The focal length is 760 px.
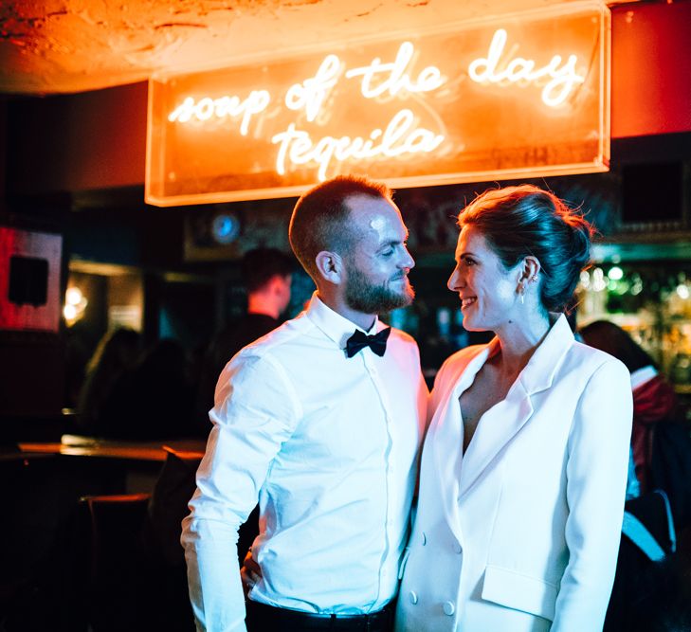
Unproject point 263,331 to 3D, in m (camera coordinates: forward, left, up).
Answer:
(4.14, 0.45, -0.08)

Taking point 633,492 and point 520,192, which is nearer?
point 520,192

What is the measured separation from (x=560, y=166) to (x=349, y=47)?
1074 mm

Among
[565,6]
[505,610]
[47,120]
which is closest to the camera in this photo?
[505,610]

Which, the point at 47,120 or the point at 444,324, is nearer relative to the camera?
the point at 47,120

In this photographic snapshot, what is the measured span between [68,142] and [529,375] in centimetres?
316

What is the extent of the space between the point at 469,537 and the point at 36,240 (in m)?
3.53

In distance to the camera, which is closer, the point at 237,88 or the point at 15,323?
the point at 237,88

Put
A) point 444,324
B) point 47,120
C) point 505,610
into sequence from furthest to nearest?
1. point 444,324
2. point 47,120
3. point 505,610

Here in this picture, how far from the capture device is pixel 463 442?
6.79 ft

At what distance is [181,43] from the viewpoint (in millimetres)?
3395

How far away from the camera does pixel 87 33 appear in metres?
3.29

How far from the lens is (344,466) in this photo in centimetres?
202

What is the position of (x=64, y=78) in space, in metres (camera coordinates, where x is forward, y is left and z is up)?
(3.92, 1.45, 1.23)

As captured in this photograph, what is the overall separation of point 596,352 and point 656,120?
1.33 meters

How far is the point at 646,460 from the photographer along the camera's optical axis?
12.0 ft

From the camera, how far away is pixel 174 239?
9.16m

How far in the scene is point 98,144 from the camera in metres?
4.07

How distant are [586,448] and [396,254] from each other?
77cm

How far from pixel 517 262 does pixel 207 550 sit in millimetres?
1111

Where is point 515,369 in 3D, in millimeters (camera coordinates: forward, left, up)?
(2168, -484, -151)

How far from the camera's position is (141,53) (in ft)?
11.6

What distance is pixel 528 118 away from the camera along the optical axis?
2979mm
